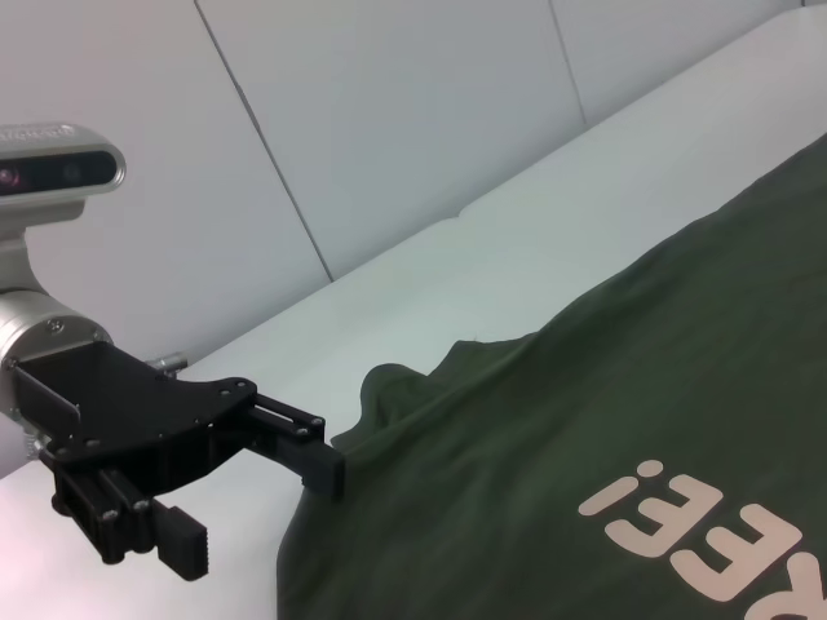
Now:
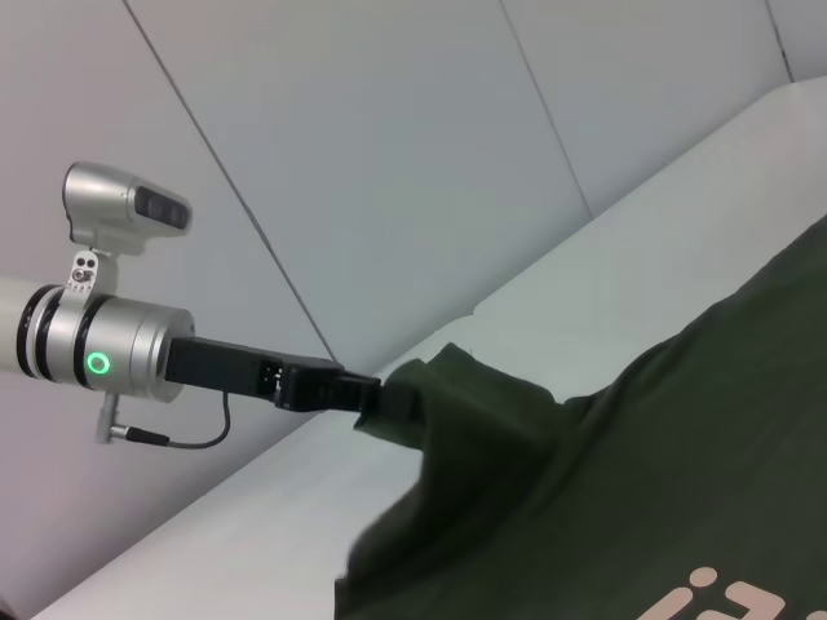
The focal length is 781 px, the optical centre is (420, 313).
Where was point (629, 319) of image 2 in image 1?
[611, 232]
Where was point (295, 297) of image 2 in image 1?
[282, 185]
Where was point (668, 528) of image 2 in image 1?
[623, 425]
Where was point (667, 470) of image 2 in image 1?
[628, 373]
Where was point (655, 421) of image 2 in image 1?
[623, 328]
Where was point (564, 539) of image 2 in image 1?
[525, 429]
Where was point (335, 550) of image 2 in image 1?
hidden
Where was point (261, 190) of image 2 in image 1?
[254, 71]
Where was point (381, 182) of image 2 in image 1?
[377, 74]
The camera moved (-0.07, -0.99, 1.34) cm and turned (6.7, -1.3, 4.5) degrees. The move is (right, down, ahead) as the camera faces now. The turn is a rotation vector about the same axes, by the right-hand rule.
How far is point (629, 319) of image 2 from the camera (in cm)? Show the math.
In image 1: (611, 232)
Lens distortion: small
Corrected for the turn = (611, 232) rotated by (-6.7, 1.3, -4.5) degrees = (625, 308)
Disparity in y = 308 − 319 = -11 px
Pixels from centre = 308 − 313 = -5 px
Depth = (focal length × move down − pixels from centre × move ahead) / disparity = (781 × (-0.99) − (-5) × 1.34) / (-11) = (-773.19 − (-6.7)) / (-11) = -766.49 / (-11) = 69.7 cm
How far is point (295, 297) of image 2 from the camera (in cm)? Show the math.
In image 1: (282, 185)
Lens distortion: small
Corrected for the turn = (282, 185) rotated by (-6.7, 1.3, -4.5) degrees = (296, 288)
Disparity in y = 288 − 297 = -9 px, too small to triangulate
Depth ≈ 85.3 cm
